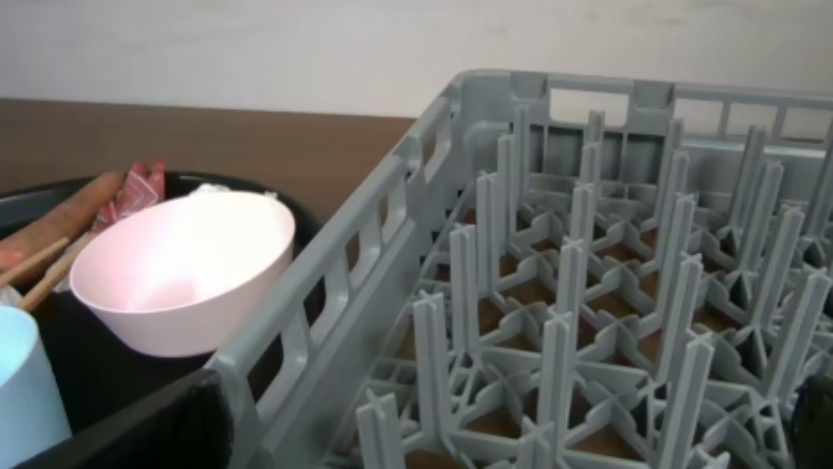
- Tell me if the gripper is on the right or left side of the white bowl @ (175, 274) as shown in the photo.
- Right.
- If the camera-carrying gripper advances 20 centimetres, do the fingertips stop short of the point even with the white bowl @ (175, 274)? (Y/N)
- Y.
